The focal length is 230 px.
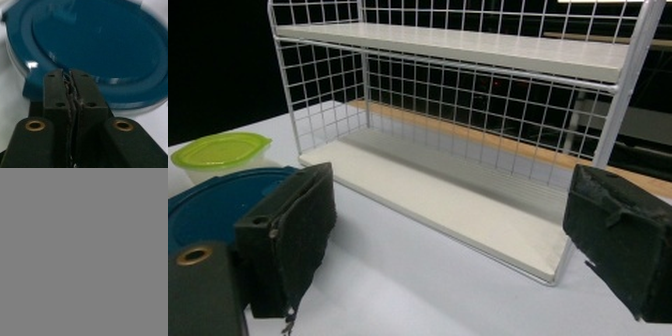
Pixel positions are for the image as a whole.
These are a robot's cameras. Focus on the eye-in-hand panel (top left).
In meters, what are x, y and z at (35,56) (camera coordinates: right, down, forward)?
(-0.035, -0.020, 0.165)

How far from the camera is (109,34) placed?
200 millimetres

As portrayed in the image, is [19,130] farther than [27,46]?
No

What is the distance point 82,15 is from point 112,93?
82 millimetres

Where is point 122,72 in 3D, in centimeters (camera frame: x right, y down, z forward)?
(2.7, -0.9, 17.7)

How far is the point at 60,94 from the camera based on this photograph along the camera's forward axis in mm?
87

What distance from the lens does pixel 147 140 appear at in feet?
0.231

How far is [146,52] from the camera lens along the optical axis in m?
0.197

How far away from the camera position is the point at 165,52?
204 millimetres

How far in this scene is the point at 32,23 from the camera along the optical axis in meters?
0.183

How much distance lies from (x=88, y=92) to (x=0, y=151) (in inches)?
4.90

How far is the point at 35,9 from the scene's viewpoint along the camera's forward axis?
0.198 meters

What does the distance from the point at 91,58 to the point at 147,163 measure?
0.123m

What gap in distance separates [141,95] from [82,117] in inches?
3.86

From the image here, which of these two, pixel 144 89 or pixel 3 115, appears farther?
pixel 3 115

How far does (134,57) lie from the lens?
0.190 m

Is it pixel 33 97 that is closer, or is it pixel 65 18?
pixel 33 97
